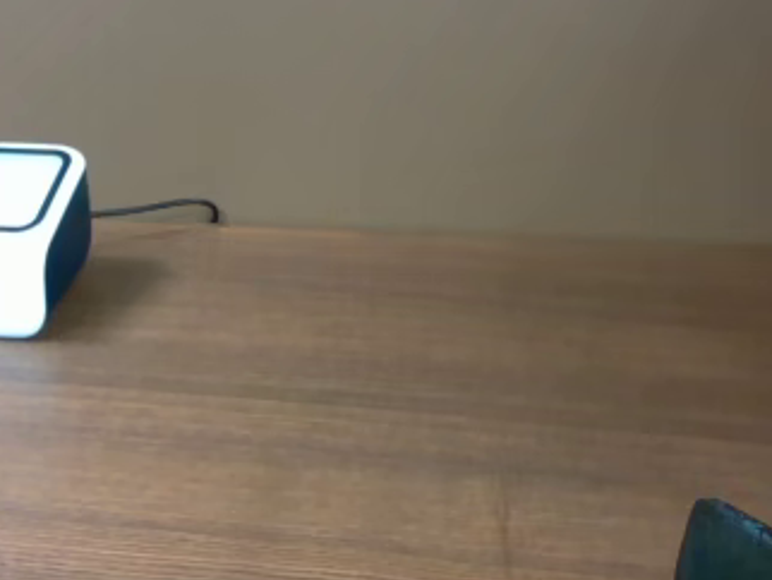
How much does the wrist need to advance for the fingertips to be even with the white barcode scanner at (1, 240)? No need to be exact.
Around 0.35 metres.

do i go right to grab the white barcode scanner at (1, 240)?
No.

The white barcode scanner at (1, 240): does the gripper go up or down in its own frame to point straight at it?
Down.

